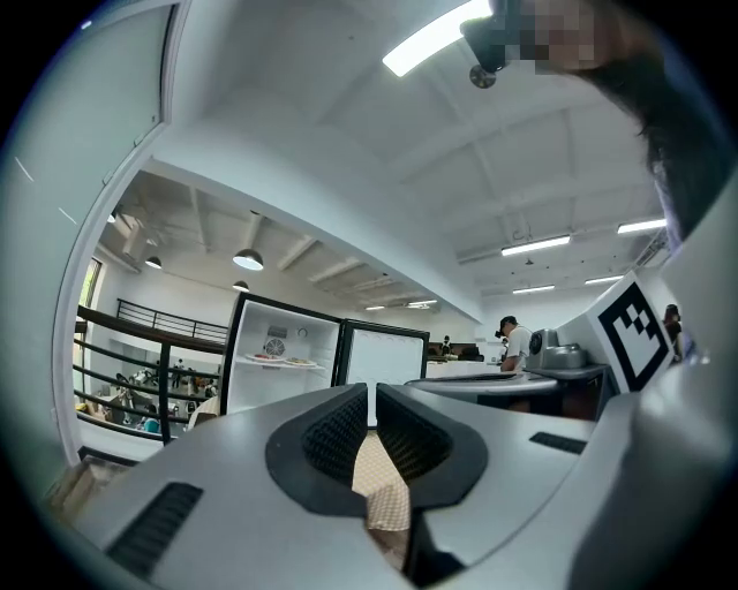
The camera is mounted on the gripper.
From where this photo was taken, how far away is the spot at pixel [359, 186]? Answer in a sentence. The depth of the spot at pixel [359, 186] is 209.8cm.
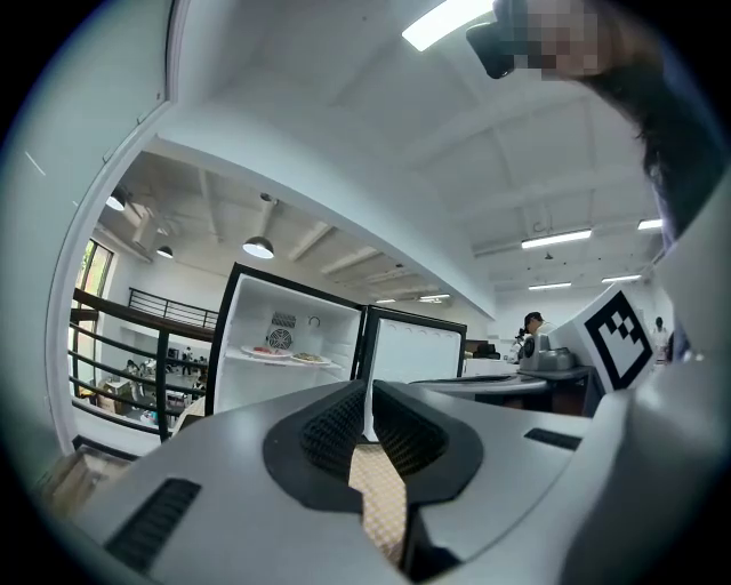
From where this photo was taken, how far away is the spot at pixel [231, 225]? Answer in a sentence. The depth of the spot at pixel [231, 225] is 358.2cm.
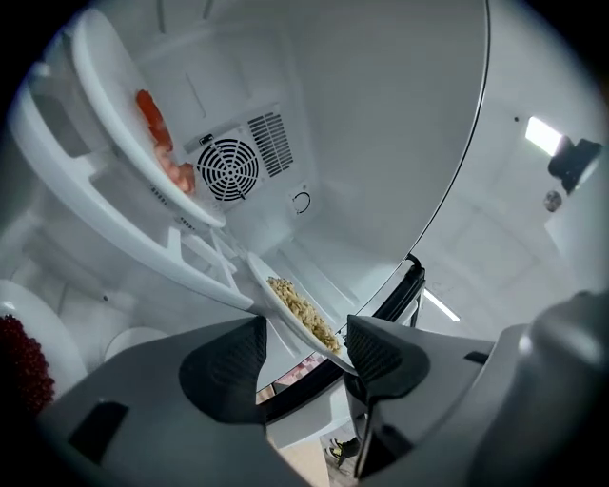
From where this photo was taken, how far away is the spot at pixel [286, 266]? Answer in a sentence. The depth of the spot at pixel [286, 266] is 26.7cm.
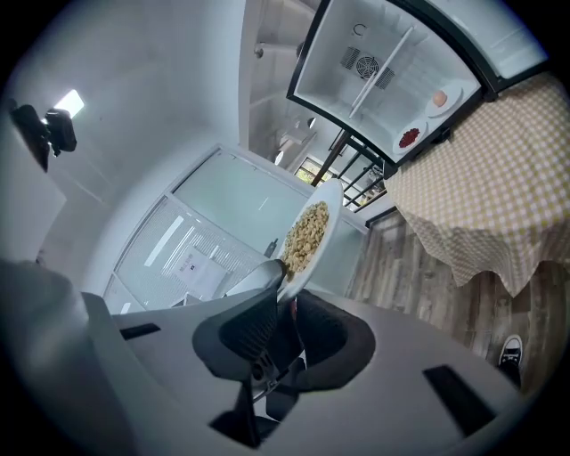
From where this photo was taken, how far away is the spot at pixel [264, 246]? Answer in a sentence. The depth of the spot at pixel [264, 246] is 135.9cm.
